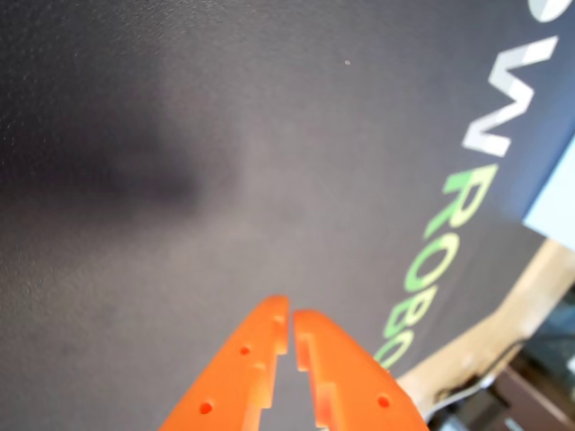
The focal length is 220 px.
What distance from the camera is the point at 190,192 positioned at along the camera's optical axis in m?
0.19

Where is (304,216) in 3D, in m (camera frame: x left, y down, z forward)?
(-0.027, 0.002, 0.254)

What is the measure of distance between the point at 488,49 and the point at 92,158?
0.45m

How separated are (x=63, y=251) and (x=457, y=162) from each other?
493 mm

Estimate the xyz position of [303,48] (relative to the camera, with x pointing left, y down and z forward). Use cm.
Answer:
(-1.8, -13.7, 18.0)

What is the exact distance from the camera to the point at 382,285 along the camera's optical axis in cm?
40.7

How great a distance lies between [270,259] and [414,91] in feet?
0.84

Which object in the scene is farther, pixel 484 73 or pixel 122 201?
pixel 484 73

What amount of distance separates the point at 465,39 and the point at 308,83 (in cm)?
22.3

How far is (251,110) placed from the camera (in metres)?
0.18

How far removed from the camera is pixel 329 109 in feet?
0.70

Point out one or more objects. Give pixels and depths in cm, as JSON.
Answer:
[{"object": "lettering", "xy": [449, 215], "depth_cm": 40.9}]

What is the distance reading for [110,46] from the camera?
131 millimetres

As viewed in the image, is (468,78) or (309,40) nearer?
(309,40)

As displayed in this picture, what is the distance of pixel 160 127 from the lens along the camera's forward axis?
159 mm

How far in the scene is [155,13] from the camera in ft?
0.44

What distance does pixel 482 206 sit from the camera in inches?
17.71

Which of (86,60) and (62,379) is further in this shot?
(62,379)
